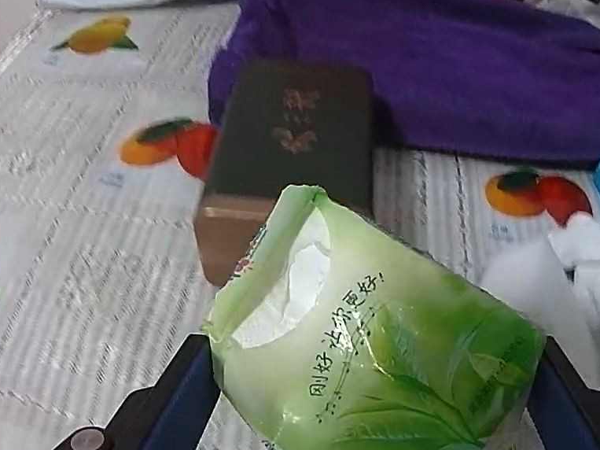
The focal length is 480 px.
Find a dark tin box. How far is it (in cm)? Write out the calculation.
Position in the image: (291, 149)
Endpoints: (208, 170), (372, 177)
Size in the image = sqrt((372 - 208)**2 + (177 - 170)**2) = 164 px
Physical size ~ 7.6 cm
Depth = focal length * physical size / size in the image = 480 * 7.6 / 164 = 22.2 cm
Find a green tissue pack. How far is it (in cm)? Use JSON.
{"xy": [379, 362], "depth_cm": 9.9}
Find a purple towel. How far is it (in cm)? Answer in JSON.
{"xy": [441, 71], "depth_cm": 39.3}
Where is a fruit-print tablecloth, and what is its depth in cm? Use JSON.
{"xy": [9, 235], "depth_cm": 23.5}
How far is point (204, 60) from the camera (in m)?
0.363
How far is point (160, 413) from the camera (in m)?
0.078
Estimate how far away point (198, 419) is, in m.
0.094
